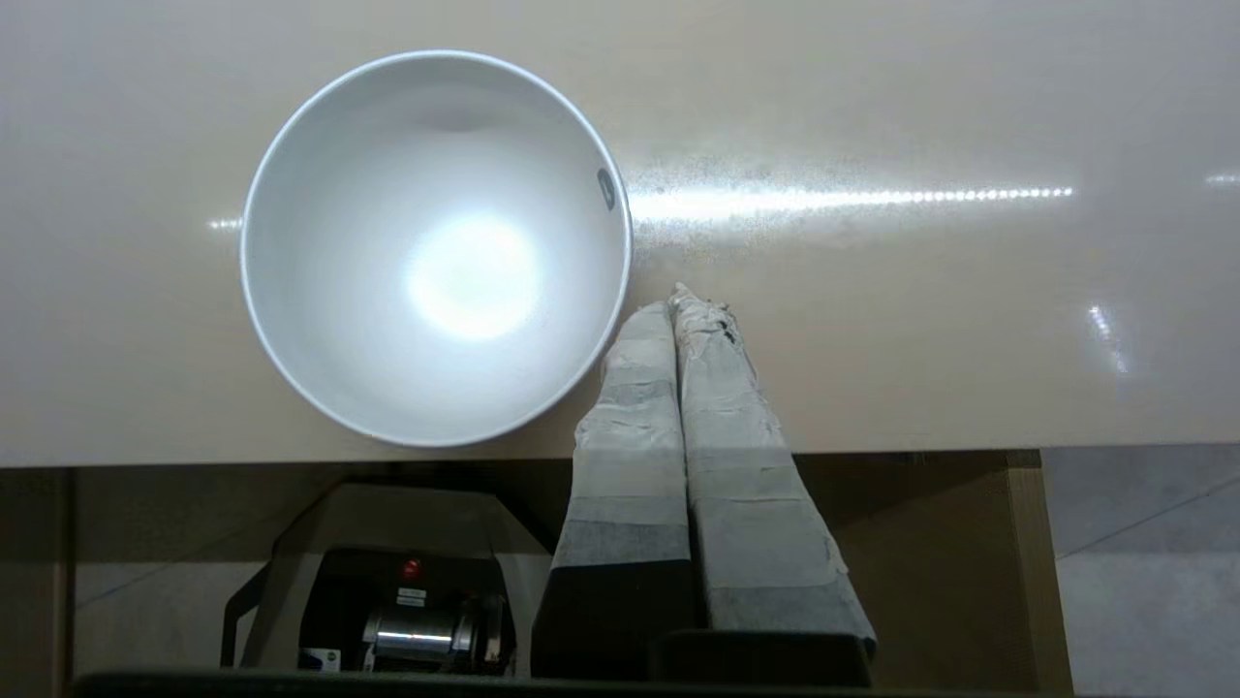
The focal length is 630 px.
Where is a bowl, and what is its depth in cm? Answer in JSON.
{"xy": [437, 226], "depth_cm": 22.9}
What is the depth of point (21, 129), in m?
0.247
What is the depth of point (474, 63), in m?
0.183
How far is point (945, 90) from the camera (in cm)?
23.1
